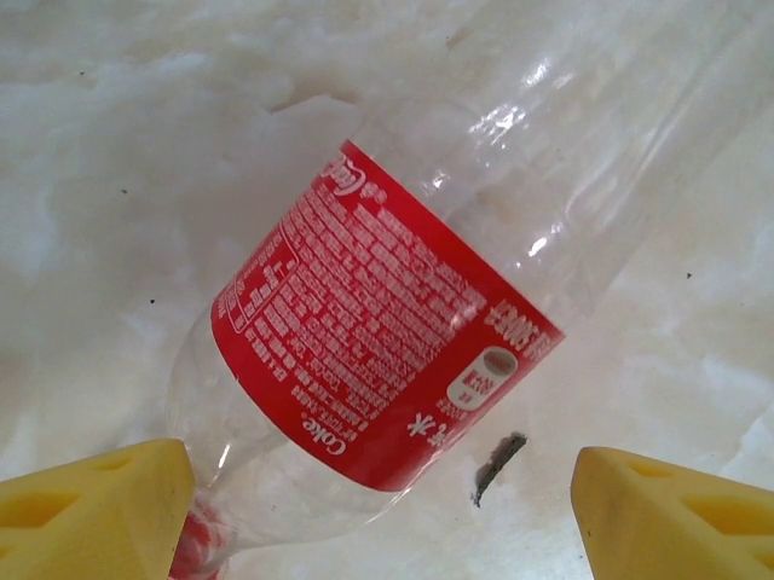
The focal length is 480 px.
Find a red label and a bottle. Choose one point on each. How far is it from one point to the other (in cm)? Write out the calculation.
Red label: at (364, 326), depth ≈ 8.3 cm
Bottle: at (517, 156), depth ≈ 14.9 cm
Gap in the image plane ≈ 6.7 cm
Depth gap = 14.9 − 8.3 = 6.6 cm
Distance = √(gap in the image plane² + depth gap²) = √(6.7² + 6.6²) = 9.4 cm
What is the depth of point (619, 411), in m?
0.147
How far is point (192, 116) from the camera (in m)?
0.146
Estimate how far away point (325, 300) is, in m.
0.085
